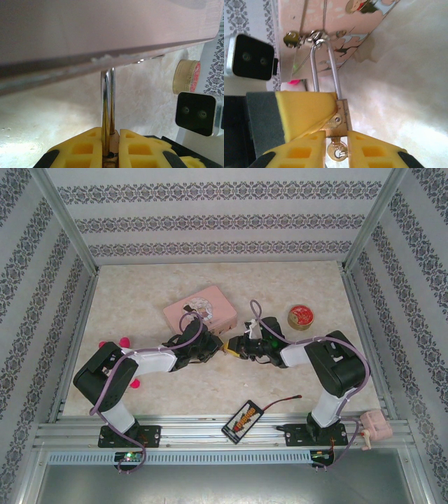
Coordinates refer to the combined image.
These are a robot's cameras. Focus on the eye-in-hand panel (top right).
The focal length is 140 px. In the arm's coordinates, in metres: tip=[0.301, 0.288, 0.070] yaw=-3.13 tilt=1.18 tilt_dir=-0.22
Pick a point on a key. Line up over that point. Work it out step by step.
Key: at (336, 151)
Spot straight below the gripper: (400, 120)
Error right in the picture ≈ 0.001 m
Error up in the picture ≈ -0.010 m
Picture right, in the arm's axes = (cos(yaw), sin(yaw)) = (cos(-3.13), sin(-3.13)) = (-1.000, -0.012)
Picture up, in the arm's axes = (-sin(yaw), cos(yaw)) = (0.012, -1.000)
Move = error right × picture right + error up × picture up = 0.001 × (-1.000, -0.012) + (-0.010) × (0.012, -1.000) = (-0.001, 0.010) m
New position = tip + move = (0.301, 0.288) + (-0.001, 0.010) = (0.300, 0.298) m
Distance to move = √((-0.001)² + 0.010²) = 0.010 m
Lined up to begin with (within 0.02 m)? 0.010 < 0.02, so yes
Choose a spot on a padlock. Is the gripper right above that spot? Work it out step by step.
Padlock: at (342, 115)
Spot straight below the gripper: (400, 120)
Error right in the picture ≈ -0.003 m
Error up in the picture ≈ 0.014 m
Picture right, in the arm's axes = (cos(yaw), sin(yaw)) = (cos(-3.13), sin(-3.13)) = (-1.000, -0.012)
Picture up, in the arm's axes = (-sin(yaw), cos(yaw)) = (0.012, -1.000)
Move = error right × picture right + error up × picture up = -0.003 × (-1.000, -0.012) + 0.014 × (0.012, -1.000) = (0.003, -0.014) m
New position = tip + move = (0.301, 0.288) + (0.003, -0.014) = (0.304, 0.274) m
Distance to move = √(0.003² + (-0.014)²) = 0.014 m
Lined up (within 0.02 m)? 0.014 < 0.02, so yes
